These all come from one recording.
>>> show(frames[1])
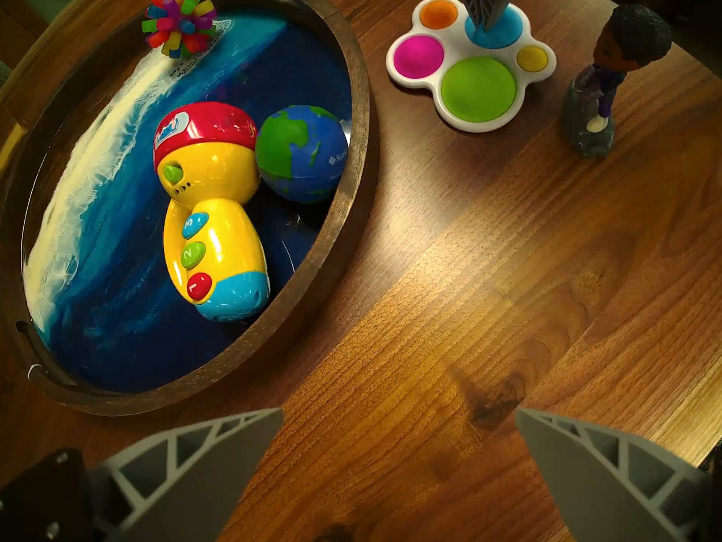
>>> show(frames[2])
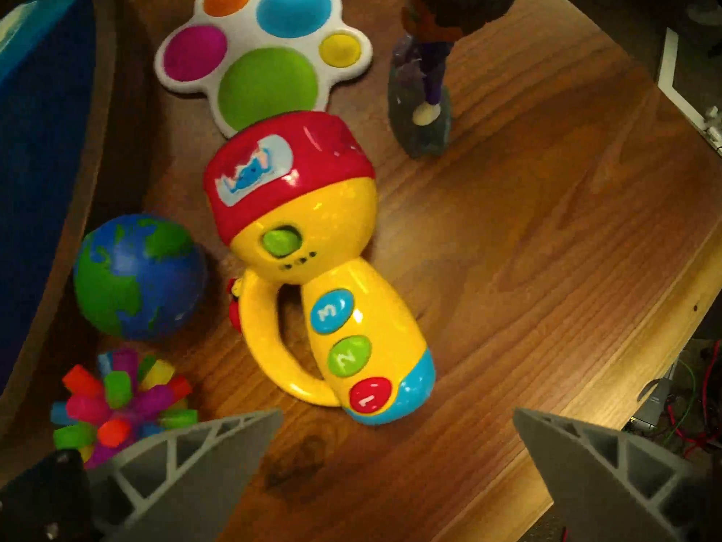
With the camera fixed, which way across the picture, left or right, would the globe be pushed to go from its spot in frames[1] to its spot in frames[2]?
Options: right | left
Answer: left
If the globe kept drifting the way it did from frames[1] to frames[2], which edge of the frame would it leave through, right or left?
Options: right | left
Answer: left
